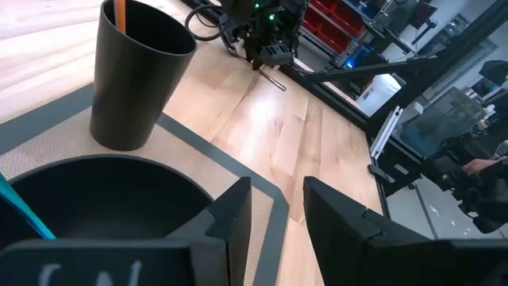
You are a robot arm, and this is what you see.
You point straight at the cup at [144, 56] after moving 9.4 cm left and 5.2 cm up.
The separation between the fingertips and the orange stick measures 20.3 cm.
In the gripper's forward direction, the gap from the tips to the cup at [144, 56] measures 10.5 cm.
